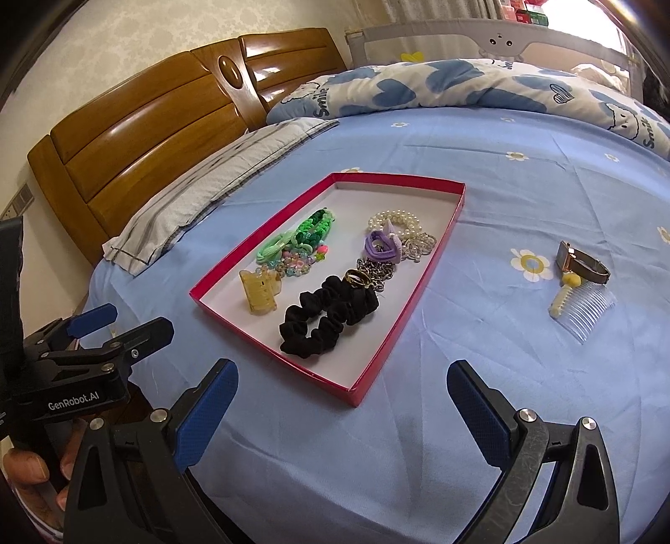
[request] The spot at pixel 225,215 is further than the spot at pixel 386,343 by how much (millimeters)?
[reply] 297 mm.
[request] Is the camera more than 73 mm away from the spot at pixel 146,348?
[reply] Yes.
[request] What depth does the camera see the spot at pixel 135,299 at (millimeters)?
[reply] 334 mm.
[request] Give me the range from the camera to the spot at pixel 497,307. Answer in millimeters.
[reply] 180 mm.
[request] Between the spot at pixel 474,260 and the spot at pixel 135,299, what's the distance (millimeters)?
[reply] 490 mm.
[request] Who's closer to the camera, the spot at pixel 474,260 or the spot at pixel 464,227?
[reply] The spot at pixel 474,260.
